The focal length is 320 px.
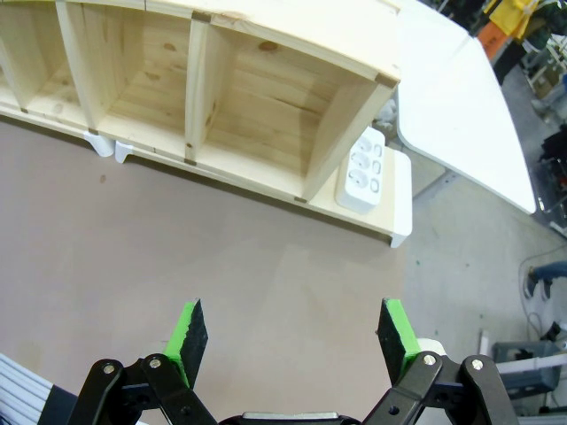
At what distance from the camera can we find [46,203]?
45.3cm

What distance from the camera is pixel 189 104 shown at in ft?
1.26

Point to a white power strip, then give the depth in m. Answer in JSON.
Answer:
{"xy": [363, 169], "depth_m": 0.548}

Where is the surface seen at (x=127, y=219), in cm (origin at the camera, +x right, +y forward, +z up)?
(-26.0, 48.9, 0.1)

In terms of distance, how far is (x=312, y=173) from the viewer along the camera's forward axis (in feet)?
1.61

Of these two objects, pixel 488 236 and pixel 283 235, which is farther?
pixel 488 236

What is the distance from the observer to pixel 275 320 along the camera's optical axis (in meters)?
0.49

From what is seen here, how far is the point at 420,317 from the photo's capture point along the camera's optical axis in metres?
1.58

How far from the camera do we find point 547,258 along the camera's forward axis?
2166mm

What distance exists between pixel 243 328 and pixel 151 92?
439 mm

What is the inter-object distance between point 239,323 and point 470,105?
1073 mm

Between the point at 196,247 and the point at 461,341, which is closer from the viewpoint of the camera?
the point at 196,247

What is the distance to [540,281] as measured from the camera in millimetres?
2012

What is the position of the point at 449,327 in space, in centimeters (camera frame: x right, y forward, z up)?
(95.7, 160.7, -62.2)

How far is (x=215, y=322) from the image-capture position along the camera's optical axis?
0.47 metres

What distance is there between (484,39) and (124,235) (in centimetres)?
358.5

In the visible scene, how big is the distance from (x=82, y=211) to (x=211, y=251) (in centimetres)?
23.7
